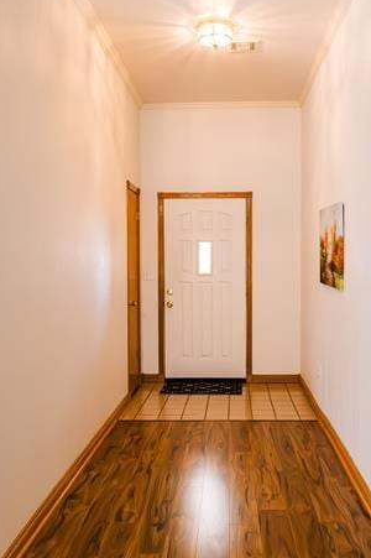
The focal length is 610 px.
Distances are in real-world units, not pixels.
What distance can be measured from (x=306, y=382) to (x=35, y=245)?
3.63m

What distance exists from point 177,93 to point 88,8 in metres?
2.12

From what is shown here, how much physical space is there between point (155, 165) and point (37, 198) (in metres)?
3.52

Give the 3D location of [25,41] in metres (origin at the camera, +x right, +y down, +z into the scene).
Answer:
(-0.73, -1.08, 2.83)

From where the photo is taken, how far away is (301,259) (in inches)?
247

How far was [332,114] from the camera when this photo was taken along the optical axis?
4.35m

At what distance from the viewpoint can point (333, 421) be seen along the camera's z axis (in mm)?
4232

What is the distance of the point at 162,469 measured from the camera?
3733 mm

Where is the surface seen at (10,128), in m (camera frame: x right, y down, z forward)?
(-0.74, -0.64, 2.64)

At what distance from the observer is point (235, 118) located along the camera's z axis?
631 centimetres

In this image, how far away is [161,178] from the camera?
21.0ft

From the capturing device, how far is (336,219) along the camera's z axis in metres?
4.08

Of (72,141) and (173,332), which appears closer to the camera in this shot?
(72,141)

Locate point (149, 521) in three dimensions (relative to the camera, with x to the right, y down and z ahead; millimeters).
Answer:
(-181, 1212, 2996)

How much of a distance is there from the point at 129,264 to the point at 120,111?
1.35 metres

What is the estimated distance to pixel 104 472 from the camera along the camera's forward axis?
373cm

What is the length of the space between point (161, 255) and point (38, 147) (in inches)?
136

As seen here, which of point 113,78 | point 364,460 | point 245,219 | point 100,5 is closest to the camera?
point 364,460

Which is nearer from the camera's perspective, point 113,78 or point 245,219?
point 113,78

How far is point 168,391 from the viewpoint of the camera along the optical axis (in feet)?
19.6

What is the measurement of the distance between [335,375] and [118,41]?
2.87 meters

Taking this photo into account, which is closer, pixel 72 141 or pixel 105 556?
pixel 105 556

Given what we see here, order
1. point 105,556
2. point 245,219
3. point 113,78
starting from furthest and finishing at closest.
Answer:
point 245,219, point 113,78, point 105,556
